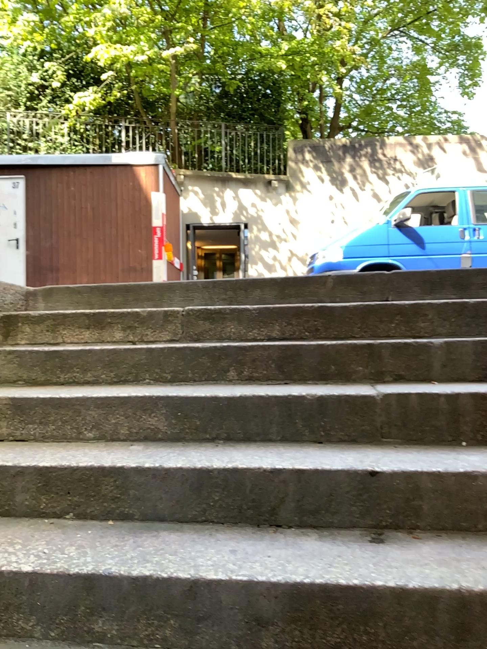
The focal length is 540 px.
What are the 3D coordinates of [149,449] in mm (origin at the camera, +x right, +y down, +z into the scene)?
(-313, 416, 1794)

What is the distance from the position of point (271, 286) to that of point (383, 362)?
893mm

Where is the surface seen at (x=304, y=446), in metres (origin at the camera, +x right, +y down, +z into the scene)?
(0.20, 0.40, 1.77)

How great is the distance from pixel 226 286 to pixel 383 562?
1798 mm

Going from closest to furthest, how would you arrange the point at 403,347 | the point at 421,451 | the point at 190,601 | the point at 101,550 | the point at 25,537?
the point at 190,601 < the point at 101,550 < the point at 25,537 < the point at 421,451 < the point at 403,347

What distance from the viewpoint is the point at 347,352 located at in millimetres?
2170

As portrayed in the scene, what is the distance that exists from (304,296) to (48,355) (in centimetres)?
125

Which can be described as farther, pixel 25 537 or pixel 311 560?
pixel 25 537

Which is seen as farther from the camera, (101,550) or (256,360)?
(256,360)

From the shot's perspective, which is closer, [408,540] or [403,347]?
[408,540]

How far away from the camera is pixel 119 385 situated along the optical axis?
218cm

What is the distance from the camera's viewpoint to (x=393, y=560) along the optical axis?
127 centimetres

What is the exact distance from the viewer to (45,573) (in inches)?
50.9

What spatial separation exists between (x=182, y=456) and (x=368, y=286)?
4.60ft

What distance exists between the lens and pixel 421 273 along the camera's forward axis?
267 centimetres

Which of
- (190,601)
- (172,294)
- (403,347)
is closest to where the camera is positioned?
(190,601)

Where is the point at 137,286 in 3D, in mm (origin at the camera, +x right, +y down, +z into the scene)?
(-566, -190, 2865)

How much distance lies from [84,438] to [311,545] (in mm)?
942

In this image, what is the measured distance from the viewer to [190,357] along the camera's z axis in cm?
229

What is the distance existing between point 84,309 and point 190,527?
4.85 ft

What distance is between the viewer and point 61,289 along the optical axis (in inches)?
114

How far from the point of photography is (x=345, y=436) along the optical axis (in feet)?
5.98

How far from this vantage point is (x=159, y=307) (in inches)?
105
